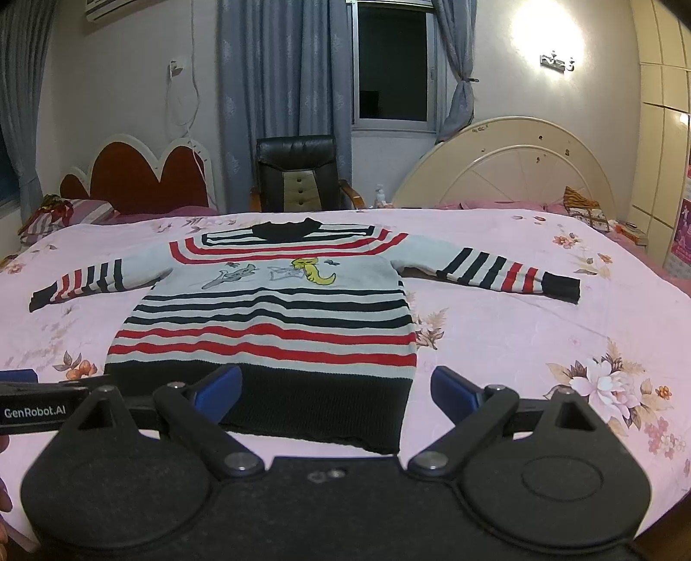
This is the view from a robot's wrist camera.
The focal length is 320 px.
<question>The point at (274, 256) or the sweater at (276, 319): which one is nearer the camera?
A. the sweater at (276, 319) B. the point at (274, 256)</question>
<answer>A. the sweater at (276, 319)</answer>
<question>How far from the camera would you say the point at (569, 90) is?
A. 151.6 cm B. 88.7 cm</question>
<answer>A. 151.6 cm</answer>
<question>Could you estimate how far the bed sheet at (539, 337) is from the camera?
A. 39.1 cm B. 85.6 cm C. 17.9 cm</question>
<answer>A. 39.1 cm</answer>
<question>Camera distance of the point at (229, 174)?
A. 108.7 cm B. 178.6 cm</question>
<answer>B. 178.6 cm</answer>
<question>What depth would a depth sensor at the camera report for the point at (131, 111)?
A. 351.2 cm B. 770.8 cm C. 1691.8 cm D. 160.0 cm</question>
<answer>D. 160.0 cm</answer>
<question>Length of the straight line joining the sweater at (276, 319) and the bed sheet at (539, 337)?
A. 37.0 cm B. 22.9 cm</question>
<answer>A. 37.0 cm</answer>
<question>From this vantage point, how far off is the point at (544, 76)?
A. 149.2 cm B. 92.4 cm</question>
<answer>A. 149.2 cm</answer>
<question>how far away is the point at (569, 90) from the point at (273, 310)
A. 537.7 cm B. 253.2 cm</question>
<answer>B. 253.2 cm</answer>
